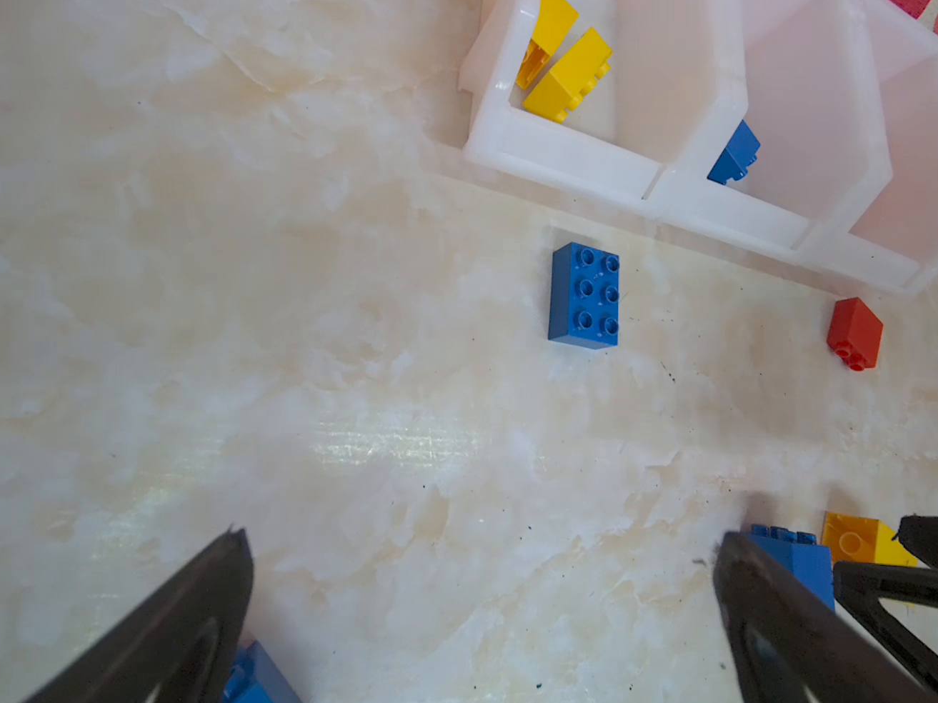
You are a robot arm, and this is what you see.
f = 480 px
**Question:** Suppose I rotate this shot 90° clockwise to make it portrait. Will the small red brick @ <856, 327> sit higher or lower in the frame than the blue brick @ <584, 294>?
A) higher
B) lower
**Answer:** B

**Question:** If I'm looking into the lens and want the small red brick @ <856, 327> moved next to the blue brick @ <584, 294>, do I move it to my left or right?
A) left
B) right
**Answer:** B

